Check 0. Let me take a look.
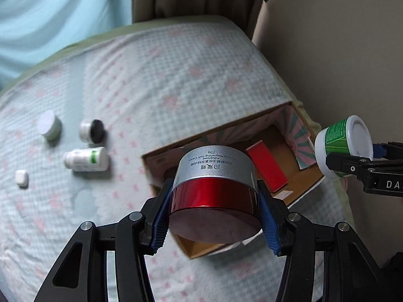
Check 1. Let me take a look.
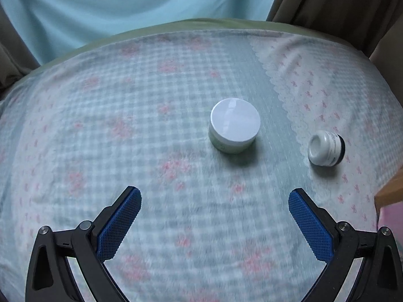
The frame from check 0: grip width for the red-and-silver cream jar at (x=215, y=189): 49 mm
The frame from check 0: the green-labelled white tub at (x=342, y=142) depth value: 138 mm
